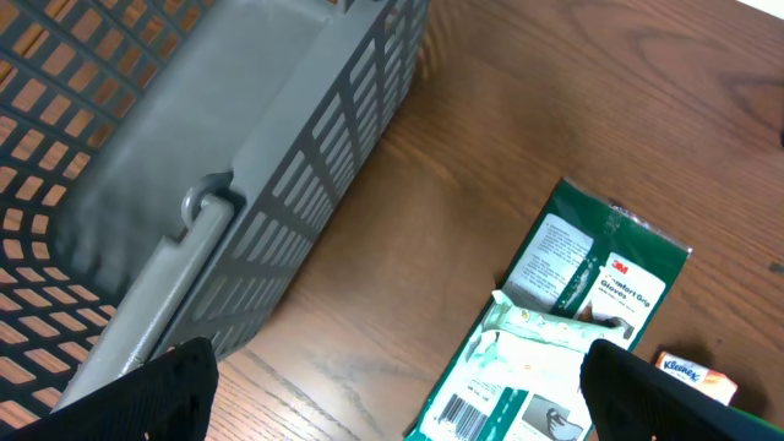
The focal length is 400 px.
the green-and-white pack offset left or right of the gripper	19.4 centimeters to the right.
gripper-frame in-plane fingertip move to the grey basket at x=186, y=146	21.3 centimeters to the left; 3.7 centimeters down.
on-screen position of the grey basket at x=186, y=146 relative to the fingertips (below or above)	Above.
